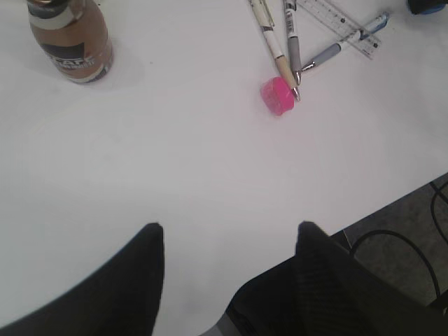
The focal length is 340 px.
**Question:** The gripper tips — how far from the coffee bottle?
A: 224mm
B: 448mm
C: 112mm
D: 56mm
**Answer:** A

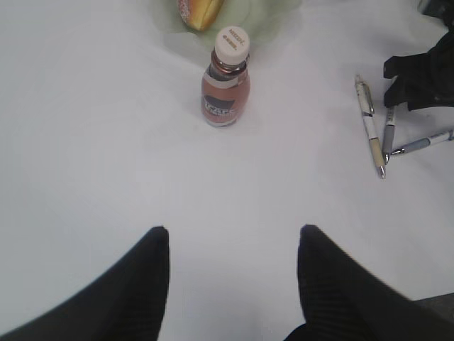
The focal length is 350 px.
**Question:** The gripper tips — how far from the coffee?
A: 258mm
B: 1250mm
C: 568mm
**Answer:** A

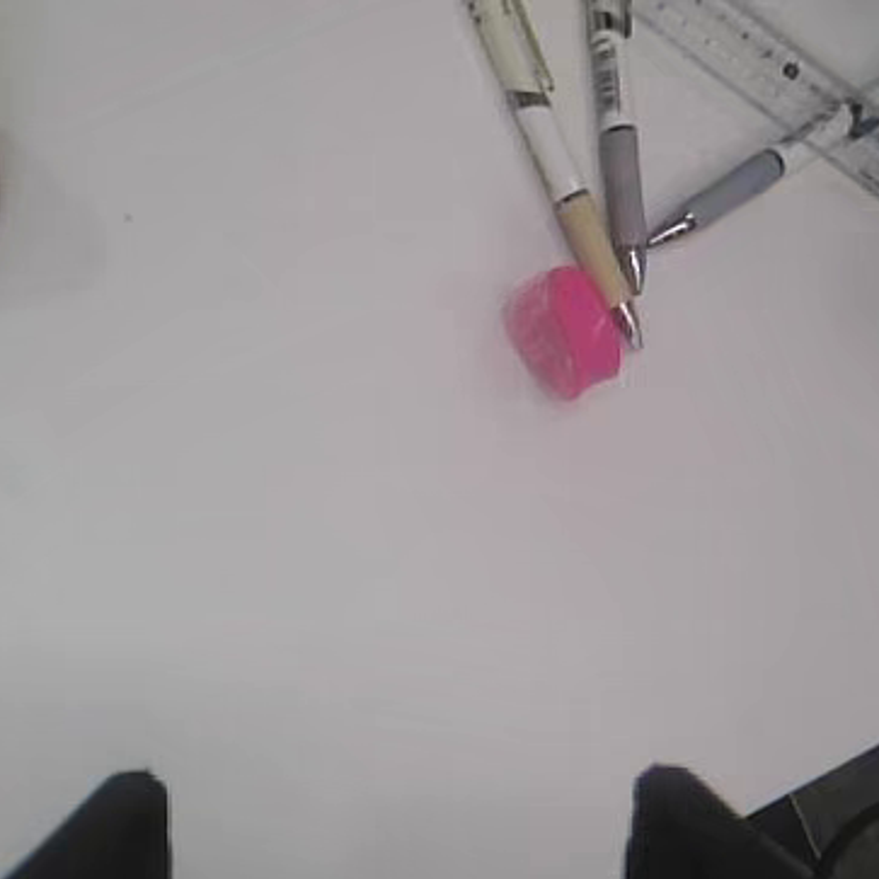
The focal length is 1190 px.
**Question:** The gripper tips — how far from the small pink block?
A: 264mm
B: 512mm
**Answer:** A

